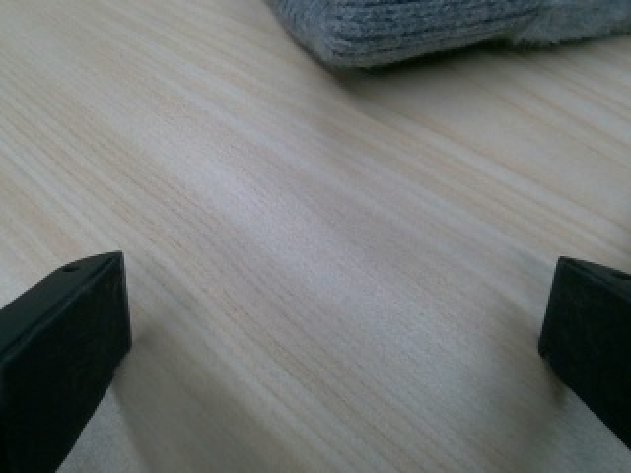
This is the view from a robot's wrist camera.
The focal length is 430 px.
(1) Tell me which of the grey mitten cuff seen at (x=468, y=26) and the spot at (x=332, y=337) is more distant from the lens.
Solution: The grey mitten cuff seen at (x=468, y=26)
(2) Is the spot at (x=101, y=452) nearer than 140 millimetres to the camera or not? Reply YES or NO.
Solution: YES
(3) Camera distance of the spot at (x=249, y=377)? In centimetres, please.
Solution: 9.4 centimetres
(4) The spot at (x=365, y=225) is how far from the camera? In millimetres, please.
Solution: 113 millimetres
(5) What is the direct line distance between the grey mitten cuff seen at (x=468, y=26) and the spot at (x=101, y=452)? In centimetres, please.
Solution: 14.0 centimetres
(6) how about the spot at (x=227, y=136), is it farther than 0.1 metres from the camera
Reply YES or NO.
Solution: YES
